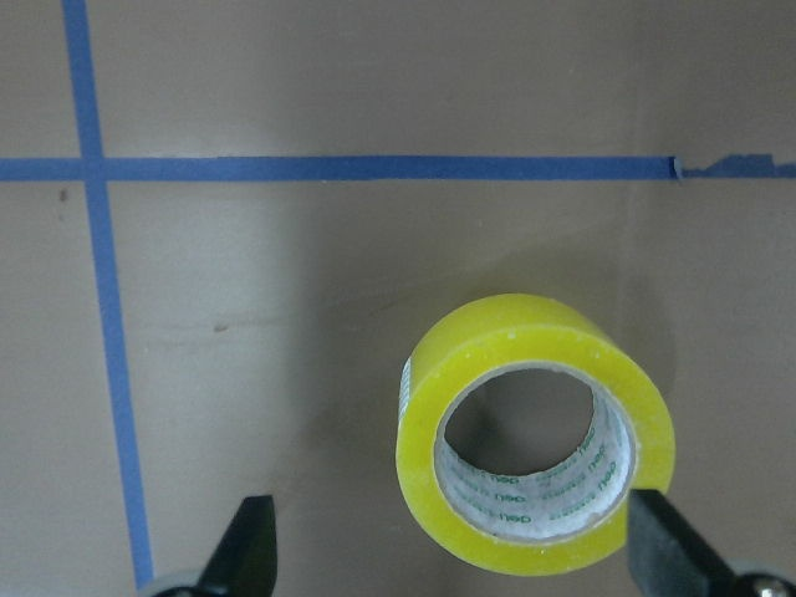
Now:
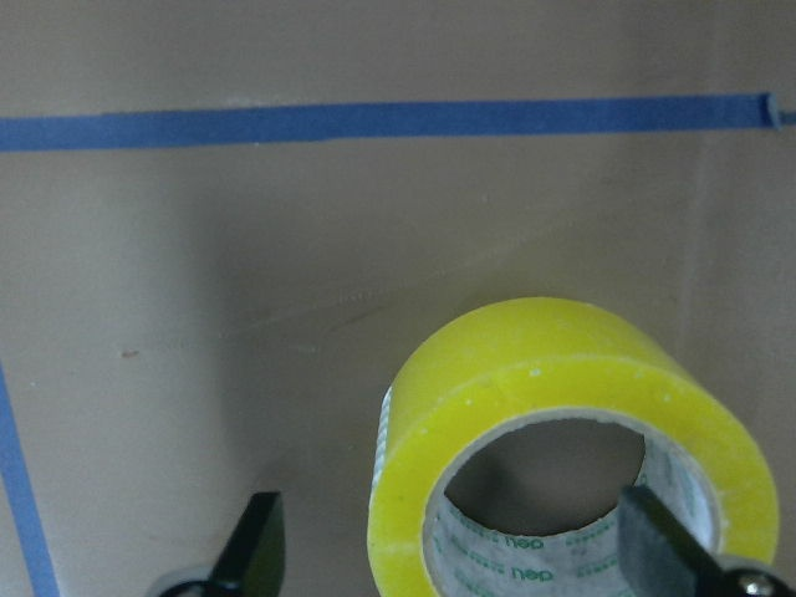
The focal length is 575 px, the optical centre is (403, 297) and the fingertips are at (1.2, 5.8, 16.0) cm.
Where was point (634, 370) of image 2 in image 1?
[576, 335]
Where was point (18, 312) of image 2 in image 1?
[139, 297]
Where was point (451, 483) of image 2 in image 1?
[454, 417]
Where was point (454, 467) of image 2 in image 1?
[457, 401]
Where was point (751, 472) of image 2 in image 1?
[654, 408]
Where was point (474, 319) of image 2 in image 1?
[471, 305]
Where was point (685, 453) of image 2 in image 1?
[611, 395]
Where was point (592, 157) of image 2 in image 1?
[555, 196]
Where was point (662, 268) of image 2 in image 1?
[604, 275]
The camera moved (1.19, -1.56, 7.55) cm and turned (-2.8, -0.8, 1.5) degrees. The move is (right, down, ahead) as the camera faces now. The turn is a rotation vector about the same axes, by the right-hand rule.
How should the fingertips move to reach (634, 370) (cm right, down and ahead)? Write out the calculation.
Same point in image 1: (576, 335)
Lens distortion: small
With the camera's turn undone = (576, 335) rotated by (2.8, 0.8, -1.5) degrees = (585, 302)
Shift in y = 302 - 370 = -68 px
Pixels from centre = 302 - 297 = 5 px
Depth = (focal length * move down - pixels from centre * move ahead) / shift = (575 * (-1.56) - 5 * 7.55) / (-68) = (-897 - 37.75) / (-68) = -934.75 / (-68) = 13.7 cm
Right of the camera = (x - centre x) * depth / focal length = (634 - 403) * 13.7 / 575 = 5.5 cm
Down from the camera = (y - centre y) * depth / focal length = (370 - 297) * 13.7 / 575 = 1.7 cm
From the fingertips = (right, down, depth) - fingertips = (5.5, 1.7, 13.7) - (1.2, 5.8, 16.0) = (4.3, -4.1, -2.3) cm
Between the fingers? no
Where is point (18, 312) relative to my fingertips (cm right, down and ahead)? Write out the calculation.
Same point in image 1: (139, 297)
Lens distortion: small
With the camera's turn undone = (139, 297) rotated by (2.8, 0.8, -1.5) degrees = (148, 276)
Shift in x = 148 - 18 = 130 px
Pixels from centre = 148 - 403 = -255 px
Depth = (focal length * move right - pixels from centre * move ahead) / shift = (575 * 1.19 - (-255) * 7.55) / 130 = (684.25 - (-1925.25)) / 130 = 2609.5 / 130 = 20.1 cm
Right of the camera = (x - centre x) * depth / focal length = (18 - 403) * 20.1 / 575 = -13.5 cm
Down from the camera = (y - centre y) * depth / focal length = (312 - 297) * 20.1 / 575 = 0.5 cm
From the fingertips = (right, down, depth) - fingertips = (-13.5, 0.5, 20.1) - (1.2, 5.8, 16.0) = (-14.7, -5.3, 4.1) cm
Between the fingers? no
